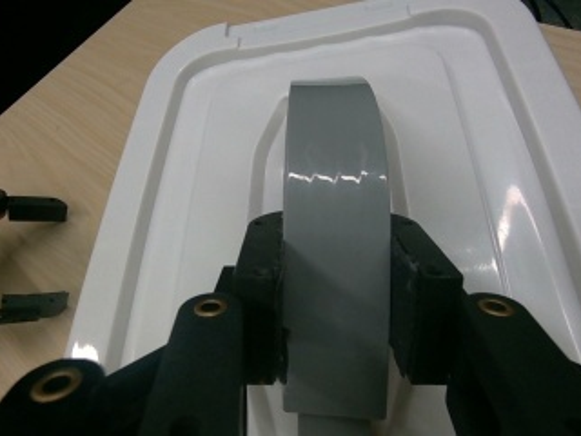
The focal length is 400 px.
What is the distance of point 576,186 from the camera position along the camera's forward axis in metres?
0.112

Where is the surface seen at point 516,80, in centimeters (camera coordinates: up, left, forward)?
(5.2, -8.6, 14.7)

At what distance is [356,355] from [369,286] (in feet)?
0.050

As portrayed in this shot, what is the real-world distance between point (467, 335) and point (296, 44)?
165 millimetres

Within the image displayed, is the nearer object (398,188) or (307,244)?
(307,244)

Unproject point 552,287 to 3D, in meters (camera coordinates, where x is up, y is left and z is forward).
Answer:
(-0.018, -0.068, 0.101)

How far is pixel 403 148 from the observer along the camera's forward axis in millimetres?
156

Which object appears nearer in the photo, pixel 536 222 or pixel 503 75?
pixel 536 222

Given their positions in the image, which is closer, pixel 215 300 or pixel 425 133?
pixel 215 300

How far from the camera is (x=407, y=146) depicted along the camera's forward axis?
0.510 ft

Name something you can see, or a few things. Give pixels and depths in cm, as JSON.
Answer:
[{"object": "grey handle", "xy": [338, 264], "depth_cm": 8.4}]

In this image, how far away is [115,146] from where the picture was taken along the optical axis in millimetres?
369

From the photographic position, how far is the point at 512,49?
0.520 ft

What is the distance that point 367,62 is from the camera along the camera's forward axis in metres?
0.181

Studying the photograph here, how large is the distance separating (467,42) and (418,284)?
5.77 inches

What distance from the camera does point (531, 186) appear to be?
0.405 feet

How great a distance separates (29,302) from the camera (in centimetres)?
26.9

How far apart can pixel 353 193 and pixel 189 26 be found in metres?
0.428
